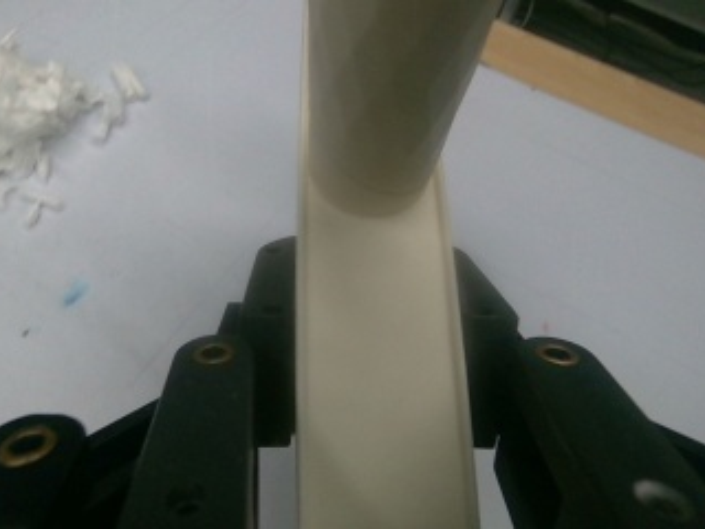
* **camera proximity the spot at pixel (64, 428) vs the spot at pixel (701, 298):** the spot at pixel (64, 428)
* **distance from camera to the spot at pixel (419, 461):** 7.1 centimeters
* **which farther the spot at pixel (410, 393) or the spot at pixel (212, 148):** the spot at pixel (212, 148)
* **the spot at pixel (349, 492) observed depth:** 6.9 centimeters
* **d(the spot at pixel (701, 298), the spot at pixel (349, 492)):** 25.0 centimeters
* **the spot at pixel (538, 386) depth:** 6.7 centimeters
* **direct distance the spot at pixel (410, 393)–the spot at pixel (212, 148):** 20.9 centimeters
